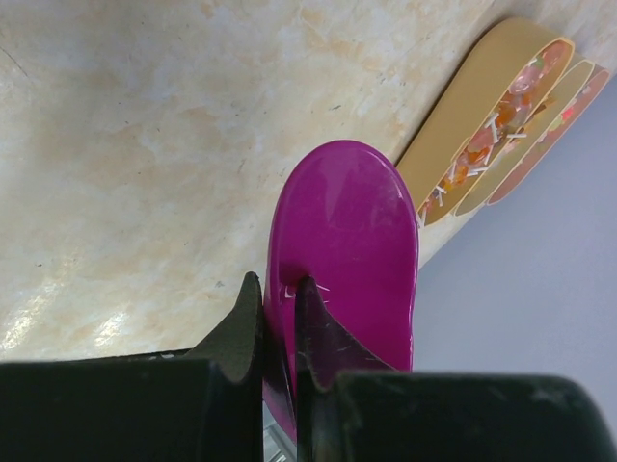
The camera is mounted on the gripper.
Does the point at (473, 323) appear deeper in the image than the point at (103, 26)? True or false?
Answer: True
For this image, determine the depth of the point at (341, 347). Measure in inches.
Answer: 3.3 in
From where the camera sits, does the point at (14, 172) lie nearer than the point at (294, 163)? True or false?
Answer: True
How far back from the lens is the point at (102, 220), in inches?
Answer: 7.7 in
Find the depth of the point at (124, 217). Measure in inches.
Answer: 8.0 in
how far is it the point at (102, 220) to the point at (294, 163)
Measure in inches.
Answer: 4.9 in
